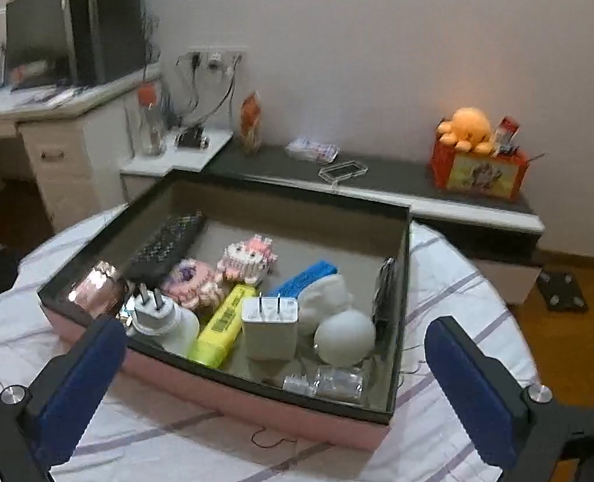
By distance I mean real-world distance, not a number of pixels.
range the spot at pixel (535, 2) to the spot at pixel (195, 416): 148.1 cm
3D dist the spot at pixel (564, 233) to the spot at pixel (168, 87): 191.1 cm
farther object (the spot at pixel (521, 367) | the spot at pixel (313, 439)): the spot at pixel (521, 367)
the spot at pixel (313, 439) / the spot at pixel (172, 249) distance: 20.4 cm
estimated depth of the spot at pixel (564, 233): 136.8 cm
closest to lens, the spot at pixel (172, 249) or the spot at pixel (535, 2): the spot at pixel (172, 249)
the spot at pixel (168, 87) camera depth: 130.2 cm
